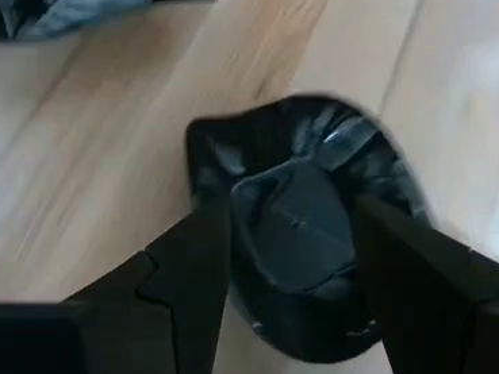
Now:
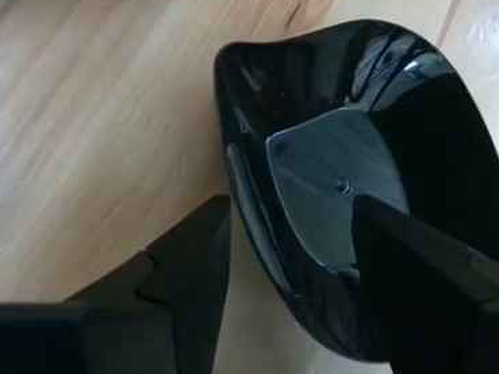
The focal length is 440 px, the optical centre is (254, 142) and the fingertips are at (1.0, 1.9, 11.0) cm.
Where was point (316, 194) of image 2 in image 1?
[275, 229]
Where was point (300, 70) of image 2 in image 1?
[253, 136]
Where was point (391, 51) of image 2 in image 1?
[320, 120]
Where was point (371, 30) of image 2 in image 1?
[303, 102]
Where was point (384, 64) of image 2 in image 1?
[316, 129]
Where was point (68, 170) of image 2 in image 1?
[89, 220]
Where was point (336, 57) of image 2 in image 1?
[279, 125]
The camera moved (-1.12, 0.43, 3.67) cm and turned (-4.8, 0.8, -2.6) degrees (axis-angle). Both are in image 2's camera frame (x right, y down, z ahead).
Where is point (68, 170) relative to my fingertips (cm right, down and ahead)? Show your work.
In image 1: (89, 220)
Lens distortion: small
With the camera's turn undone = (89, 220) rotated by (4.8, -0.8, 2.6) degrees = (81, 175)
Parallax in x = 81 - 68 = 13 px
Pixels from centre = 81 - 254 = -173 px
Depth = (focal length * move right - pixels from centre * move ahead) / parallax = (440 * (-1.12) - (-173) * 3.67) / 13 = (-492.8 - (-634.91)) / 13 = 142.11 / 13 = 10.9 cm
Right of the camera = (x - centre x) * depth / focal length = (68 - 254) * 10.9 / 440 = -4.6 cm
Down from the camera = (y - centre y) * depth / focal length = (170 - 142) * 10.9 / 440 = 0.7 cm
From the fingertips = (right, down, depth) - fingertips = (-4.6, 0.7, 10.9) - (1.0, 1.9, 11.0) = (-5.6, -1.2, -0.1) cm
Between the fingers? no
